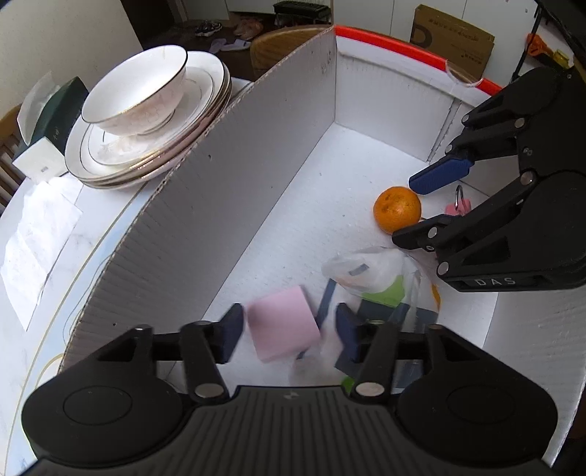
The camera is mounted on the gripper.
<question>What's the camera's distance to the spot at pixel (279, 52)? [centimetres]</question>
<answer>Approximately 34.5 centimetres.</answer>
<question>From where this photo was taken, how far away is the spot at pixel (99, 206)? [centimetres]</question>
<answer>Roughly 24.5 centimetres.</answer>
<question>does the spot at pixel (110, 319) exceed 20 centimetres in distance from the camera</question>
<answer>Nope.</answer>
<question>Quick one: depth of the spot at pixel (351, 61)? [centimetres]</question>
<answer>About 18.0 centimetres from the camera.</answer>
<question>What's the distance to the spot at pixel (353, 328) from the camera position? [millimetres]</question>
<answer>102 millimetres, roughly.</answer>
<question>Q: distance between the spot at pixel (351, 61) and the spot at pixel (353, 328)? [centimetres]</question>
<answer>Around 19.7 centimetres.</answer>
